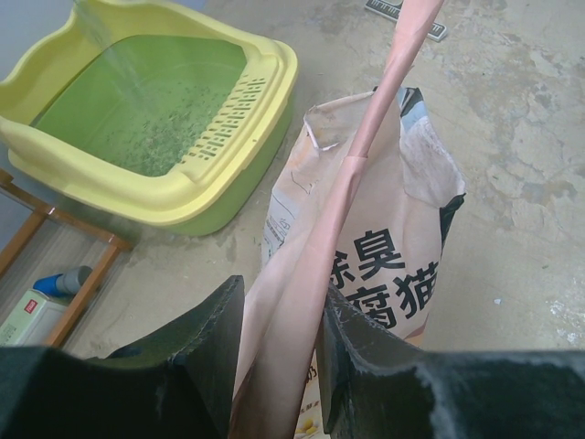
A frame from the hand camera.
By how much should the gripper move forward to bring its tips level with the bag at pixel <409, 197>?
0.047 m.
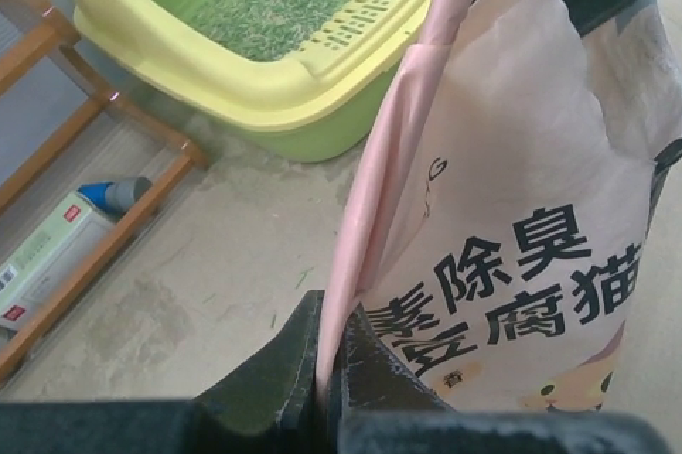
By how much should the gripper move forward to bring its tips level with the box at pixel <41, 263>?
0.174 m.
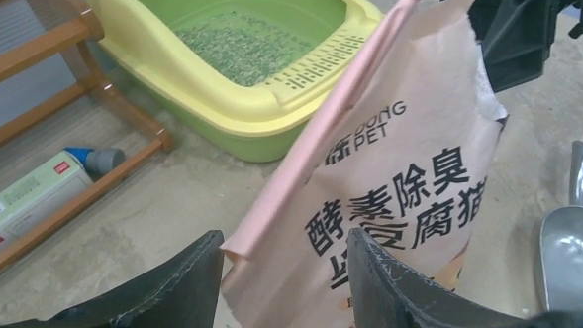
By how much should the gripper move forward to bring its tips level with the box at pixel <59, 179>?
0.169 m.
